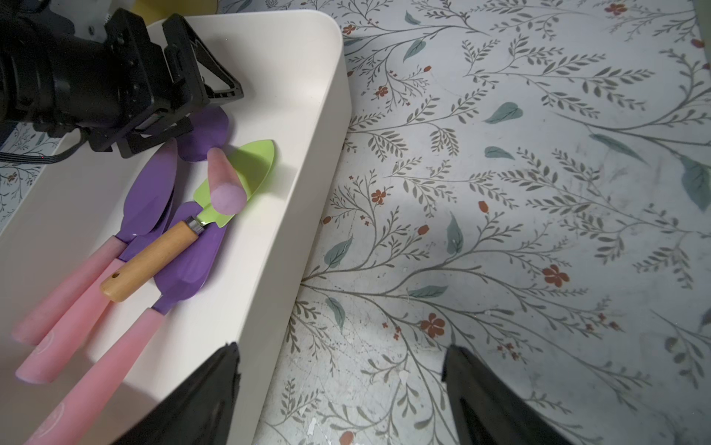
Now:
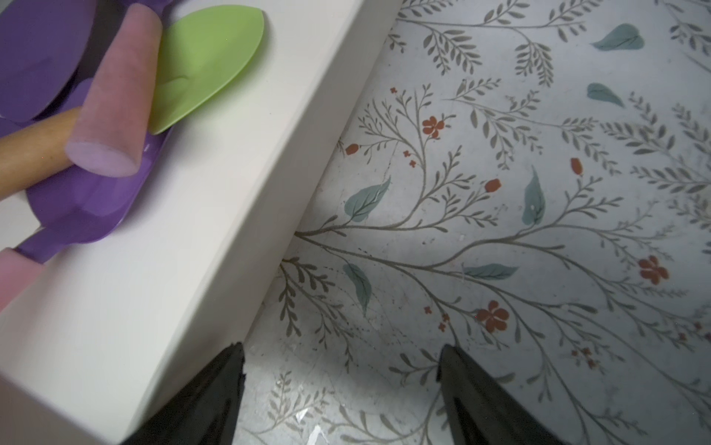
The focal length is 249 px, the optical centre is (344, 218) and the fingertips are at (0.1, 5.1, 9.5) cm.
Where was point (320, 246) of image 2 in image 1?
[309, 288]
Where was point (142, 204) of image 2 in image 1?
[213, 273]
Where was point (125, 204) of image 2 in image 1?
[205, 272]
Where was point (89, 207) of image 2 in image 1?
[186, 278]
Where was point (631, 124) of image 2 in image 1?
[521, 170]
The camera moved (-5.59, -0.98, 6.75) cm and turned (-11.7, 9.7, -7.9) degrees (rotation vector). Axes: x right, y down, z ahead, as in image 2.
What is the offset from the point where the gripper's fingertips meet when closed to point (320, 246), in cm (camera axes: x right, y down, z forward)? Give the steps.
Same point in image 1: (309, 288)
Lens distortion: small
Without the rotation = (309, 288) rotated by (11.7, -9.7, 7.9) degrees = (260, 229)
Disparity in x = 260 - 320 = -60 px
Pixels from centre = 260 - 344 = -84 px
Depth = (focal length · move right - pixels from centre · move ahead) / disparity = (249 · (-5.59) - (-84) · 6.75) / (-60) = (-1391.91 - (-567)) / (-60) = -824.91 / (-60) = 13.7 cm
Right of the camera = (x - centre x) · depth / focal length = (320 - 344) · 13.7 / 249 = -1.3 cm
Down from the camera = (y - centre y) · depth / focal length = (246 - 218) · 13.7 / 249 = 1.5 cm
From the fingertips = (right, down, depth) - fingertips = (-1.3, 1.5, 13.7) - (0.1, 5.1, 9.5) = (-1.4, -3.6, 4.2) cm
Between the fingers? no
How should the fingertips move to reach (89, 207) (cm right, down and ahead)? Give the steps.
Same point in image 1: (186, 278)
Lens distortion: small, but non-square pixels can throw off triangulation
Depth by eye ≈ 11.3 cm
Right of the camera = (x - centre x) · depth / focal length = (89 - 344) · 11.3 / 249 = -11.6 cm
Down from the camera = (y - centre y) · depth / focal length = (207 - 218) · 11.3 / 249 = -0.5 cm
From the fingertips = (right, down, depth) - fingertips = (-11.6, -0.5, 11.3) - (0.1, 5.1, 9.5) = (-11.7, -5.6, 1.8) cm
Between the fingers? no
